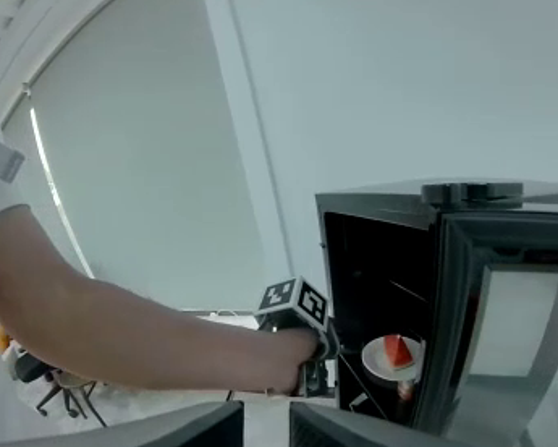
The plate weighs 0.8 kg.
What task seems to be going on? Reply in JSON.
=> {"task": "putting a plate of food into or taking it out of an open appliance"}
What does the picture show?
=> A person's arm reaches out holding a device with black-and-white marker patterns, beside an open dark appliance with a red item on a white plate inside.
Depth to the plate at column 376, row 360, please. (Unit: centimeters) No need to be exact. Leave out the unit.
=> 48
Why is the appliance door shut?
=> It isn't shut; the appliance door is open.
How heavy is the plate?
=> 0.8 kg
Compare the depth of the surface at column 257, row 418 and the surface at column 290, row 331. Which is farther?
=> surface at column 257, row 418
